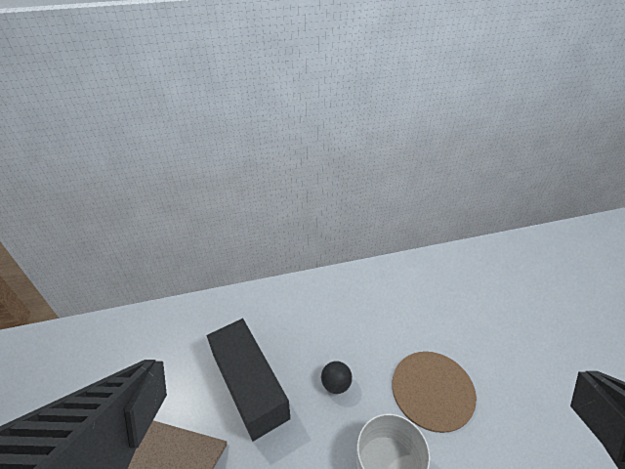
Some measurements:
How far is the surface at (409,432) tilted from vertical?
approx. 3 deg

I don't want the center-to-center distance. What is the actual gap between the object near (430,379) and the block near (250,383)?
approx. 4.7 inches

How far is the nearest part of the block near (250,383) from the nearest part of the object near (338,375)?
approx. 1.8 inches

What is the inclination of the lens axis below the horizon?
approx. 44 deg

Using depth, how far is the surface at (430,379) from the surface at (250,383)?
approx. 8.2 inches

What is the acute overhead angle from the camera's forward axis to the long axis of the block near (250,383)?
approx. 31 deg

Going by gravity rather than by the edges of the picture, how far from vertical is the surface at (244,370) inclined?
approx. 90 deg

